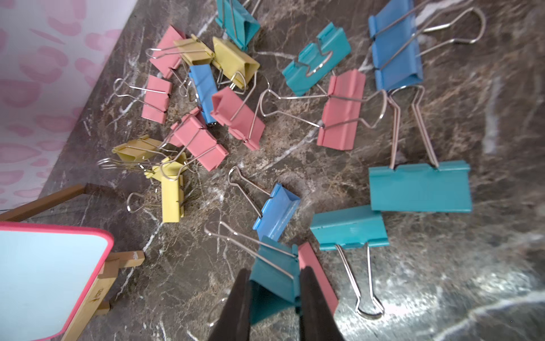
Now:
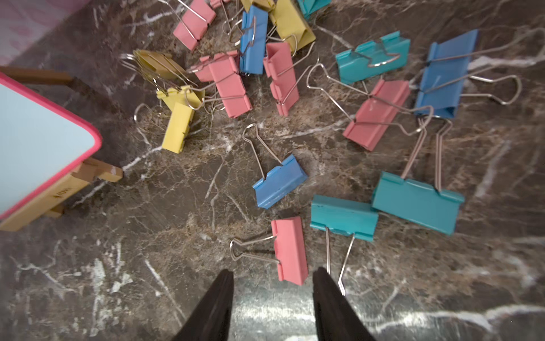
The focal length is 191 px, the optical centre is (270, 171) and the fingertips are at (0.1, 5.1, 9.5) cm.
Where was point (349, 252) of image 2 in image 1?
[370, 263]
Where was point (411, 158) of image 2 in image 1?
[394, 142]
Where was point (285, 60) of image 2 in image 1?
[233, 102]
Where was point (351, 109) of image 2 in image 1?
[317, 116]
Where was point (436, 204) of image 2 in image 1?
[441, 181]
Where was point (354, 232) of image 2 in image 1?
[366, 241]
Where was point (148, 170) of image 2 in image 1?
[163, 244]
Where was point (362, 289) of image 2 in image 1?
[401, 300]
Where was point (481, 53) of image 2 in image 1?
[425, 3]
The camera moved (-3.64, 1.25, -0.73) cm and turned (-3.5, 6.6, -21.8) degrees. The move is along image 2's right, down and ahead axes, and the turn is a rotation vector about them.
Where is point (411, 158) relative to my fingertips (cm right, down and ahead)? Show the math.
In image 1: (394, 142)
Lens distortion: small
Without the rotation = (394, 142) rotated by (3.5, -6.6, 21.8) degrees = (369, 174)
Disparity in x = 369 - 411 = -42 px
Pixels from centre = 369 - 270 = 99 px
Depth = (focal length * move right - pixels from centre * move ahead) / disparity = (191 * (-3.64) - 99 * (-0.73)) / (-42) = (-695.24 - (-72.27)) / (-42) = -622.97 / (-42) = 14.8 cm
Right of the camera = (x - centre x) * depth / focal length = (411 - 270) * 14.8 / 191 = 10.9 cm
Down from the camera = (y - centre y) * depth / focal length = (158 - 171) * 14.8 / 191 = -1.0 cm
From the fingertips = (right, down, depth) - fingertips = (10.9, -1.0, 14.8) - (0.1, 5.1, 9.5) = (10.8, -6.1, 5.3) cm
Would the fingertips close on that exact spot? no
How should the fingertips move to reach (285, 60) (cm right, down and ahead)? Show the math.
In image 1: (233, 102)
Lens distortion: small
Without the rotation = (233, 102) rotated by (3.5, -6.6, 21.8) degrees = (241, 74)
Disparity in x = 241 - 285 = -44 px
Pixels from centre = 241 - 270 = -29 px
Depth = (focal length * move right - pixels from centre * move ahead) / disparity = (191 * (-3.64) - (-29) * (-0.73)) / (-44) = (-695.24 - 21.17) / (-44) = -716.41 / (-44) = 16.3 cm
Right of the camera: about 1.3 cm
Down from the camera: about -8.8 cm
From the fingertips = (right, down, depth) - fingertips = (1.3, -8.8, 16.3) - (0.1, 5.1, 9.5) = (1.2, -13.9, 6.8) cm
Would the fingertips close on that exact spot? no
